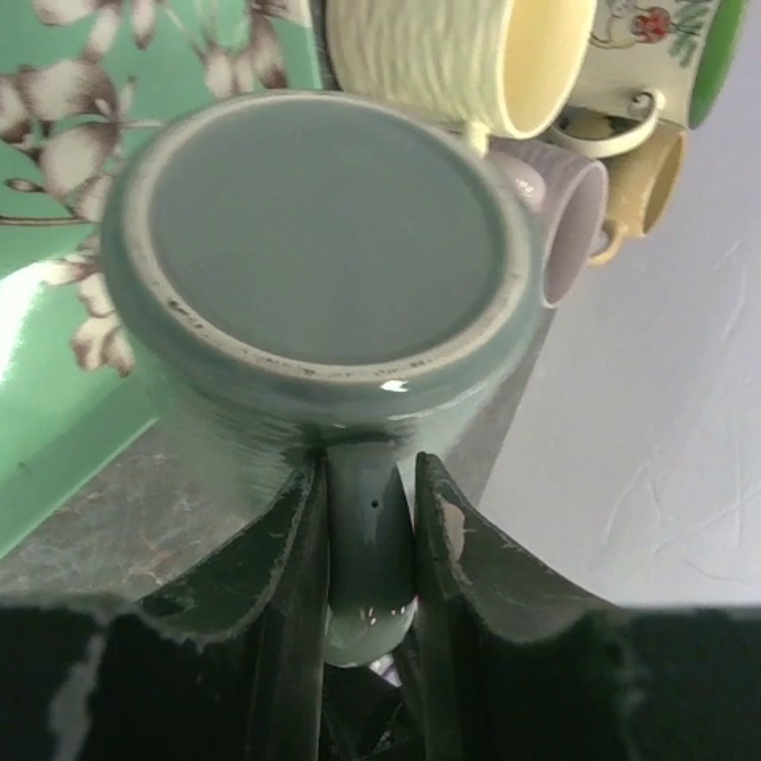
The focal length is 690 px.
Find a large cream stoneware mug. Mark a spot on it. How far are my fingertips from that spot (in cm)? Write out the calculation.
Where the fingertips would meet: at (371, 469), depth ≈ 14.9 cm
Large cream stoneware mug: at (474, 62), depth ≈ 26.4 cm
Ahead = object depth - fingertip depth = 26.4 - 14.9 = 11.5 cm
Right of the fingertips ≈ 3.8 cm
Down from the fingertips ≈ -14.3 cm
Distance = √(ahead² + right² + down²) = √(11.5² + 3.8² + (-14.3)²) = 18.7 cm
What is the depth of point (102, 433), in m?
0.264
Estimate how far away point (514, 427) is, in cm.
78.2
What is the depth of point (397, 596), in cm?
12.8
